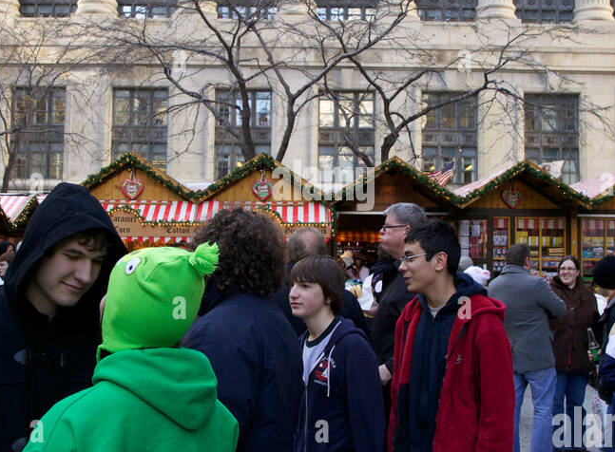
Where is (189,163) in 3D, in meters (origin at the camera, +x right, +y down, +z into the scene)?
(-5.74, -3.04, 35.50)

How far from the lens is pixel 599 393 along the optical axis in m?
5.15

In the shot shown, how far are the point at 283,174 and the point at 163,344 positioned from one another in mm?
16279

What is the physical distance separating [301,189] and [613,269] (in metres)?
12.3

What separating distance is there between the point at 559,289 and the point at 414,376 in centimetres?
594

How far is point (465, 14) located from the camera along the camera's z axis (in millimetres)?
37448

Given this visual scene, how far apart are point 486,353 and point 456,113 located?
111ft

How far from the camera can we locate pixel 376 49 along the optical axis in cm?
3476

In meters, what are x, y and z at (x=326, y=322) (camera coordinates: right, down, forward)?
(0.11, 0.54, 4.06)

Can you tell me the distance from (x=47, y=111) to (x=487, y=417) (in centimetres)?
3551

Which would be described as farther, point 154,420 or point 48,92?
point 48,92

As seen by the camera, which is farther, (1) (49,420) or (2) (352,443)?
(2) (352,443)

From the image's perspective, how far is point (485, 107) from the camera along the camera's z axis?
35096 millimetres

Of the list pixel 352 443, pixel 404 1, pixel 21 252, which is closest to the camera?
pixel 21 252

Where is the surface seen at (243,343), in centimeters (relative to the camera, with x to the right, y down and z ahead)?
(-26, 48, 293)

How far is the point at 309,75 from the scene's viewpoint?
111 feet

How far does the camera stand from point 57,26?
33123 mm

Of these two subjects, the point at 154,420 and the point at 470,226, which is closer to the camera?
the point at 154,420

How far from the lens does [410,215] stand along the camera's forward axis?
5.38 meters

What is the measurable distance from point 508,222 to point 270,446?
55.5 feet

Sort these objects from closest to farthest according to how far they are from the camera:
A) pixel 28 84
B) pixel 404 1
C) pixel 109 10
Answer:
pixel 404 1 → pixel 28 84 → pixel 109 10

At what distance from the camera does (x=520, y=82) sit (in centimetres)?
3553

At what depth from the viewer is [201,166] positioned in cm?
3520
